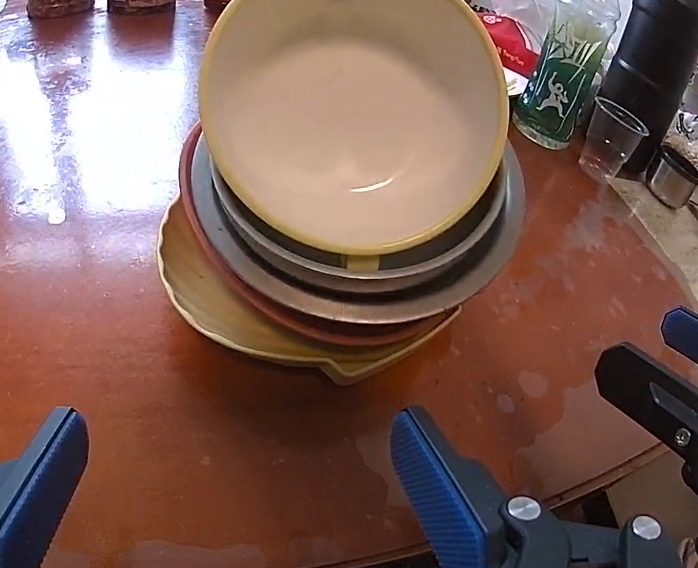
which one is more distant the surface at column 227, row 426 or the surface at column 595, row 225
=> The surface at column 595, row 225.
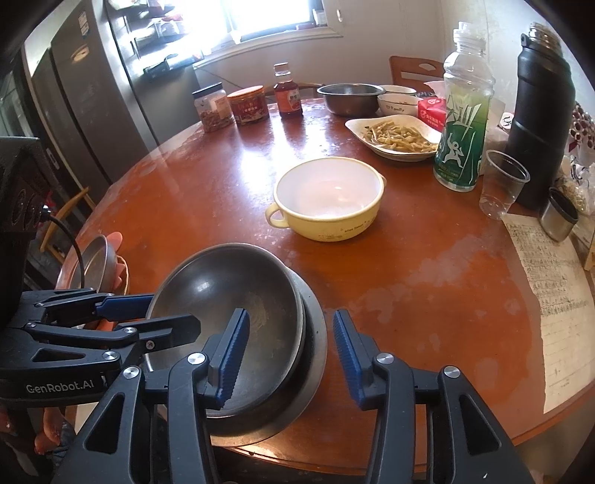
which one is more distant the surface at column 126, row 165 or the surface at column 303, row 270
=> The surface at column 126, row 165.
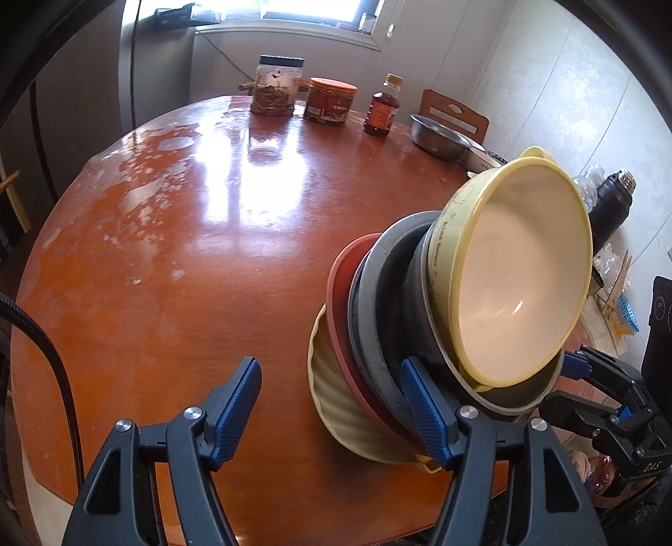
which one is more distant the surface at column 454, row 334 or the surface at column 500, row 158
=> The surface at column 500, row 158.
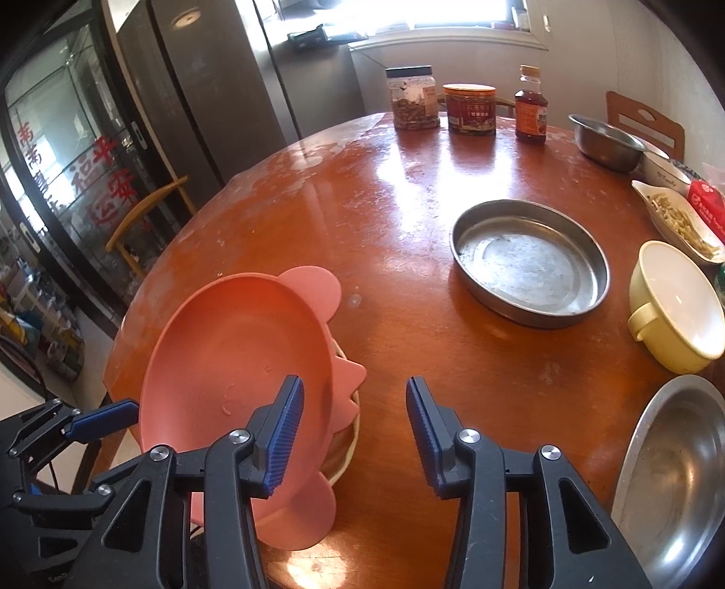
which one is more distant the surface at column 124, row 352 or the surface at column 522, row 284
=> The surface at column 124, row 352.
